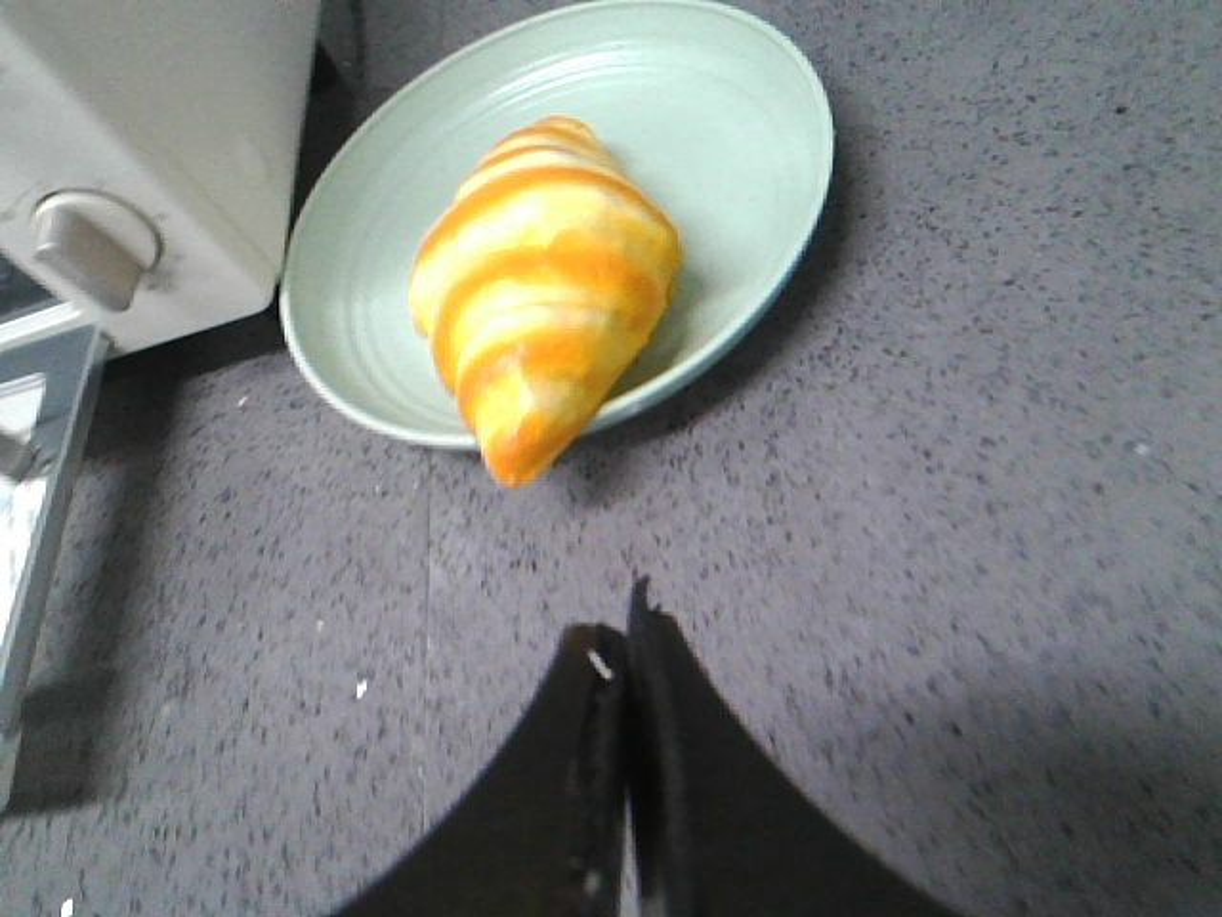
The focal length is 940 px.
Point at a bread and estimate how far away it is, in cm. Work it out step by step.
Pixel: (545, 272)
Edge pixels: (457, 394), (623, 172)
Span in the image = sqrt((623 - 457)^2 + (394 - 172)^2) = 277 px
Real span: about 7.9 cm
Depth = focal length * real span / span in the image = 940 * 7.9 / 277 = 26.8 cm
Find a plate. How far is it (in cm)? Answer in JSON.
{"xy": [694, 90], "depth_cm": 34.4}
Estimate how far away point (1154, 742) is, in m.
0.20
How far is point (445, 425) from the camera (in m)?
0.30
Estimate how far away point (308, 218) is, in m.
0.35
